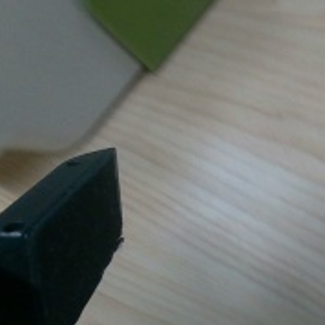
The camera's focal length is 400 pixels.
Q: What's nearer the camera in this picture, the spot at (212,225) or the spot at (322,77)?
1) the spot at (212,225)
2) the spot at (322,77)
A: 1
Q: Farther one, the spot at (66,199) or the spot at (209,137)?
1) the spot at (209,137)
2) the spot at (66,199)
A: 1
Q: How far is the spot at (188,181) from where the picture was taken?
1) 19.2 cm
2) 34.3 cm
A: 1
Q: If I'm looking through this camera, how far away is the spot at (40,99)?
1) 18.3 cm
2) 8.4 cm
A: 1
